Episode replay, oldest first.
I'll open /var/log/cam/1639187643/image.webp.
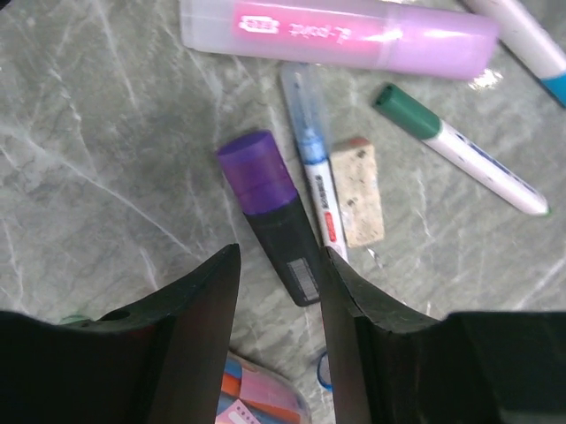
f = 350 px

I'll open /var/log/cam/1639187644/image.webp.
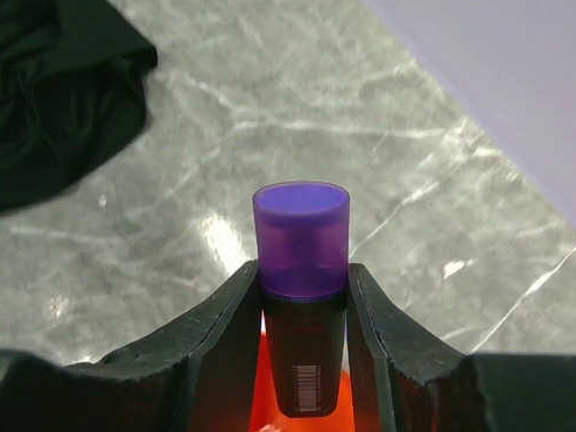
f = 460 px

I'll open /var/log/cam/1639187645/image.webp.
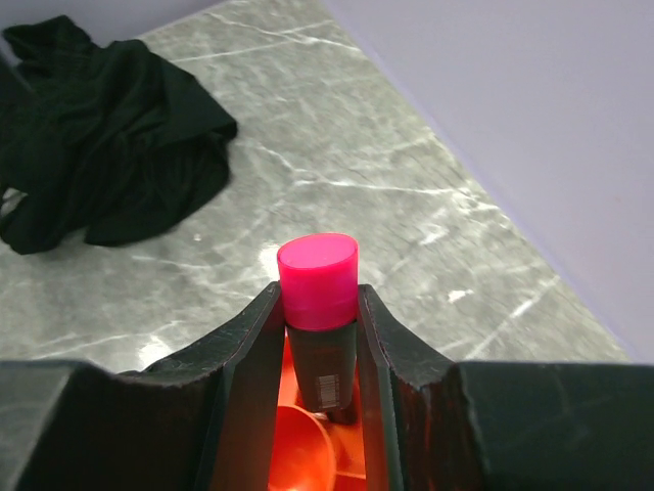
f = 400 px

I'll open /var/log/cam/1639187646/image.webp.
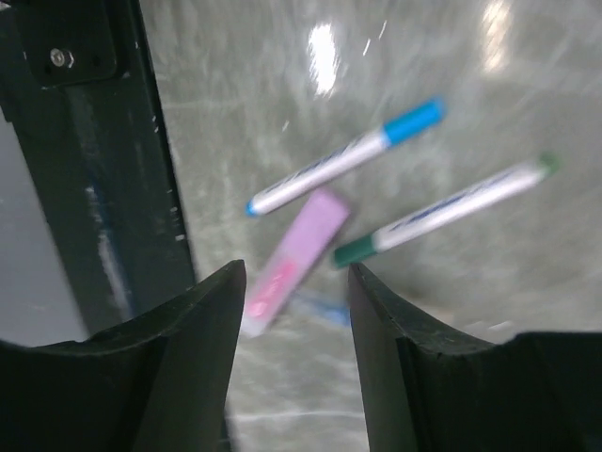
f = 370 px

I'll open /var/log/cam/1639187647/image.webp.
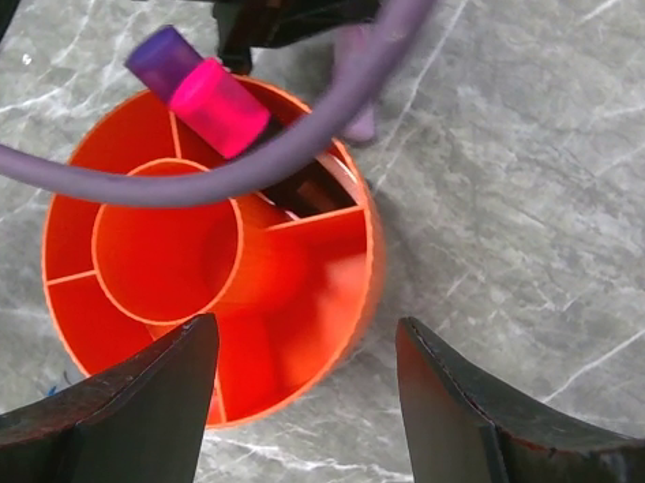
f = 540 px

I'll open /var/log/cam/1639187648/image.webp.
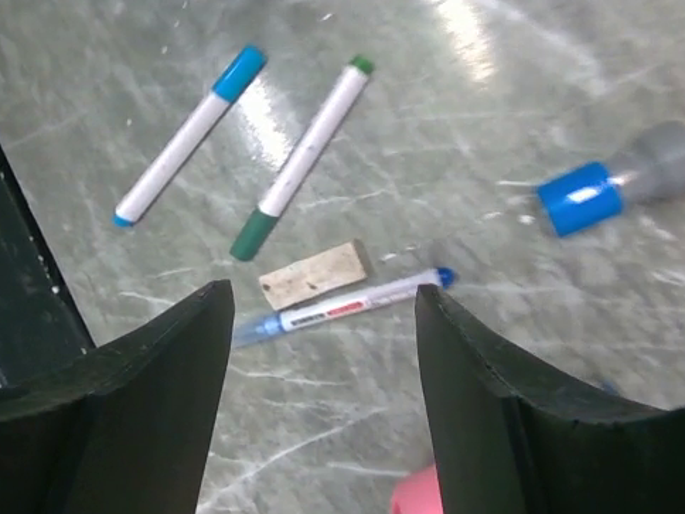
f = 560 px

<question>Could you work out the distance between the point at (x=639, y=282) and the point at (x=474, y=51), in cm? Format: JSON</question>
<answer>{"answer_cm": 13.9}</answer>
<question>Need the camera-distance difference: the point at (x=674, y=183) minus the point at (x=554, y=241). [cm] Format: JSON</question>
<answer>{"answer_cm": -4.0}</answer>
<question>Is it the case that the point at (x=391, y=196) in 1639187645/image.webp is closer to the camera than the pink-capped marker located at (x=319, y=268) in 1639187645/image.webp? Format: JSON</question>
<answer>{"answer": false}</answer>
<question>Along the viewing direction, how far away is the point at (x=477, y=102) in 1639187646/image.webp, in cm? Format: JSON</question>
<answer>{"answer_cm": 18.0}</answer>
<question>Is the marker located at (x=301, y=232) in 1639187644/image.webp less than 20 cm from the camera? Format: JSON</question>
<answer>{"answer": true}</answer>
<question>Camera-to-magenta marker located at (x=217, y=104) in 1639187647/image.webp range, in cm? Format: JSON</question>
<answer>{"answer_cm": 20.8}</answer>
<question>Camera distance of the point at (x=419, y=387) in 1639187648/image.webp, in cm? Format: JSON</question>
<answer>{"answer_cm": 30.4}</answer>
